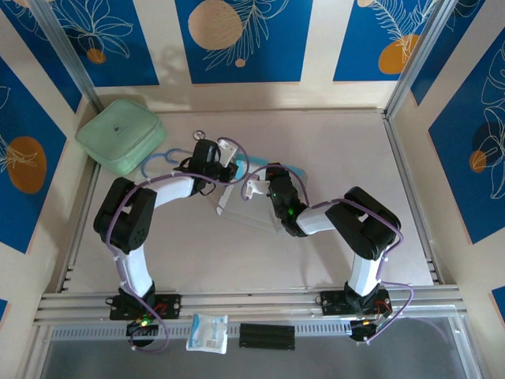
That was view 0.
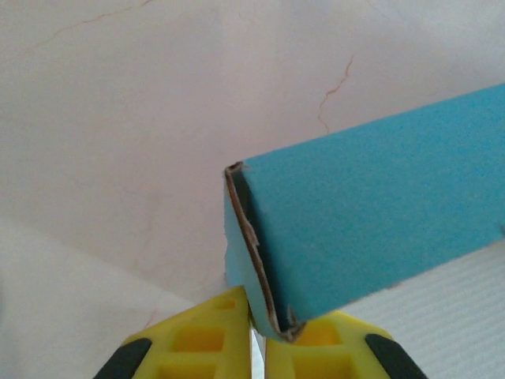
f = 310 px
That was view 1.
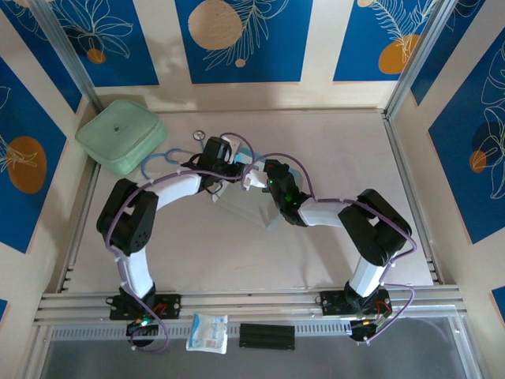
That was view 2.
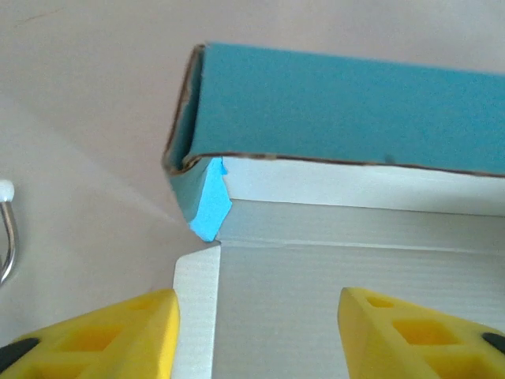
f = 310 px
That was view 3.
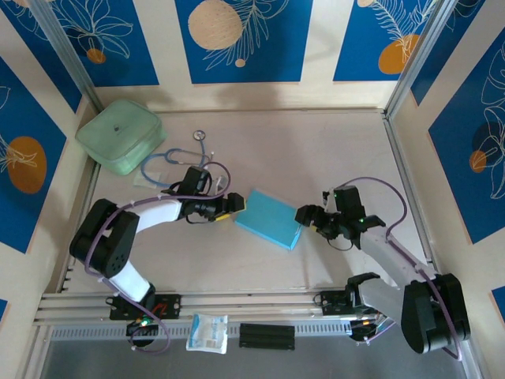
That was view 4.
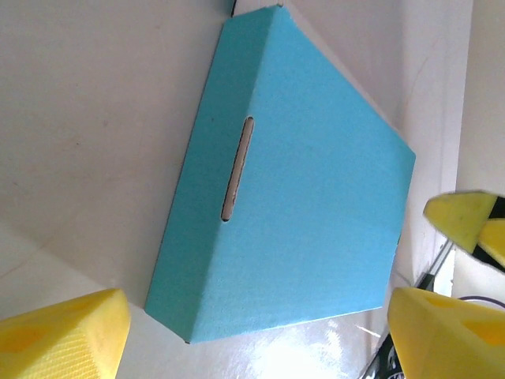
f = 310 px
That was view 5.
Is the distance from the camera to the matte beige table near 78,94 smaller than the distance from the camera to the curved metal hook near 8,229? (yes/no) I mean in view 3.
no
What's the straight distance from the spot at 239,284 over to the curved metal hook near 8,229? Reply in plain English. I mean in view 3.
Straight line: 131 mm.
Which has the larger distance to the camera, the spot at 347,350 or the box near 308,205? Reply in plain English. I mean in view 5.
Farther: the spot at 347,350
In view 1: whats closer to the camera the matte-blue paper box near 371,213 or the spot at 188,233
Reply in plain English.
The matte-blue paper box near 371,213 is the nearer one.
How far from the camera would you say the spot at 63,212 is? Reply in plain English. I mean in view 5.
Approximately 99 mm.
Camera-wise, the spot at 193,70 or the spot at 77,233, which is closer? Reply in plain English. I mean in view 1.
Closer: the spot at 77,233
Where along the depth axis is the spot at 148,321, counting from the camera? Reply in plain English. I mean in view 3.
Roughly 71 mm from the viewpoint.
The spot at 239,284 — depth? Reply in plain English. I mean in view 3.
It's 173 mm away.
